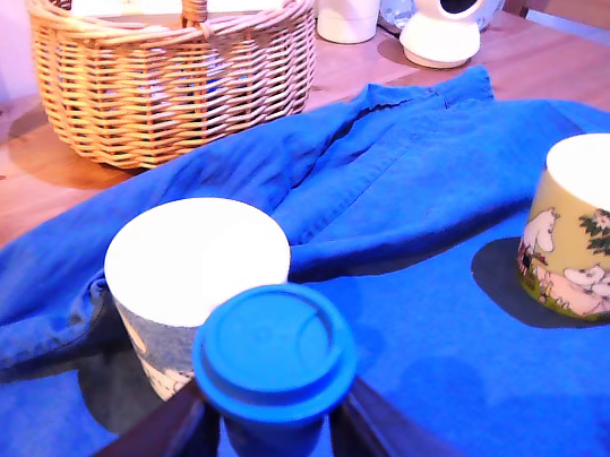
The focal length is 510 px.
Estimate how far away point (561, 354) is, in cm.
27.5
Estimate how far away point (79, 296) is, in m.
0.264
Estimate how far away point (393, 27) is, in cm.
61.7
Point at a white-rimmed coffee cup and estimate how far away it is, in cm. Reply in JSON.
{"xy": [196, 257], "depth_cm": 23.9}
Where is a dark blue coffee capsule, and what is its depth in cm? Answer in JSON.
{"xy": [275, 353], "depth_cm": 10.4}
